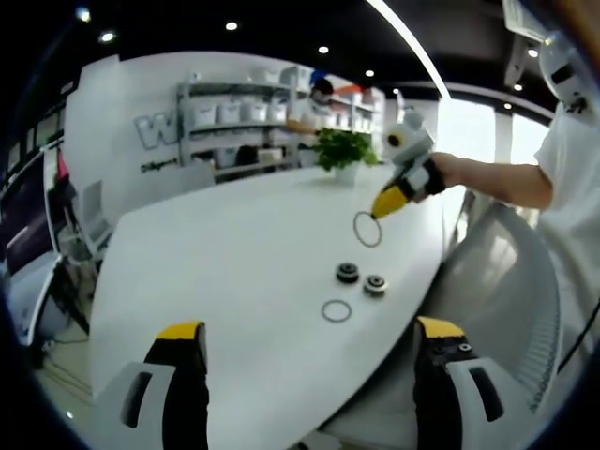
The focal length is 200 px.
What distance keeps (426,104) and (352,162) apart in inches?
190.80

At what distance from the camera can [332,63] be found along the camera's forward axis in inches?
115.14

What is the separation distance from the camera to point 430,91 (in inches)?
132.77

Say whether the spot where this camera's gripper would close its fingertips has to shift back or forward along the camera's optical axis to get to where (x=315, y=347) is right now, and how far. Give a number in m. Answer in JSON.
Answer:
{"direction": "forward", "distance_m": 0.110}

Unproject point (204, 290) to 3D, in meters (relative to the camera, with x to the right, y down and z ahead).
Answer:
(-0.183, 0.109, 0.319)

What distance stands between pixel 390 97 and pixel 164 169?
5280mm

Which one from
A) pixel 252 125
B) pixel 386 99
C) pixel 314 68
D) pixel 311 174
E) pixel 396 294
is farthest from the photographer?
pixel 386 99

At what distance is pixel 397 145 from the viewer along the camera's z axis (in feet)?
0.880

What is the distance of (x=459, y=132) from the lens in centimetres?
325.9

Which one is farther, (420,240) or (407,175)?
(420,240)

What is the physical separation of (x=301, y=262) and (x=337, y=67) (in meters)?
4.356

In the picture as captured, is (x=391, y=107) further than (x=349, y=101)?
Yes

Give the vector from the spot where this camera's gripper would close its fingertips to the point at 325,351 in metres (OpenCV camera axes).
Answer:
(0.022, 0.095, 0.104)

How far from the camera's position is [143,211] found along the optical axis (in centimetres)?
76.8

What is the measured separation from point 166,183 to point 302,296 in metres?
1.271

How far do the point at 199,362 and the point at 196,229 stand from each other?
576 mm

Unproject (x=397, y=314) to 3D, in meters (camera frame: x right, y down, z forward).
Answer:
(0.141, 0.129, 0.265)

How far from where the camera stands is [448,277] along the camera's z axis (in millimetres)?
330

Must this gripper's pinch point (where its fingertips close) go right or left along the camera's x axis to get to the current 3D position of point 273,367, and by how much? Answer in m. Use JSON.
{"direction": "left", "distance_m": 0.043}

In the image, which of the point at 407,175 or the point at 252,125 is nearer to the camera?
the point at 407,175

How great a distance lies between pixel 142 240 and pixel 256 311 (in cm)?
51.4

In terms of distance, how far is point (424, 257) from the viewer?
39.7 centimetres

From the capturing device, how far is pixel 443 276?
0.355 m

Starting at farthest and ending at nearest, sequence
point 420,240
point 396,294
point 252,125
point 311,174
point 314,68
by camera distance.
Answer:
point 314,68 → point 252,125 → point 311,174 → point 420,240 → point 396,294

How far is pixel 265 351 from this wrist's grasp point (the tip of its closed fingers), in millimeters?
152

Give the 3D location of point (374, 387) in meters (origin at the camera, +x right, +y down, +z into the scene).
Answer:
(0.081, 0.185, 0.170)

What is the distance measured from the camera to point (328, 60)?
2847 millimetres
